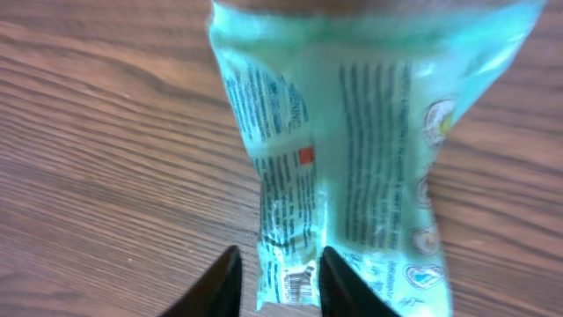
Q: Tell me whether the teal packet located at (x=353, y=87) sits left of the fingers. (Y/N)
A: N
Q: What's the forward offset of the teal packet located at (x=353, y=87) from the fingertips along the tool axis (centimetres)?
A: It's 2.7 cm.
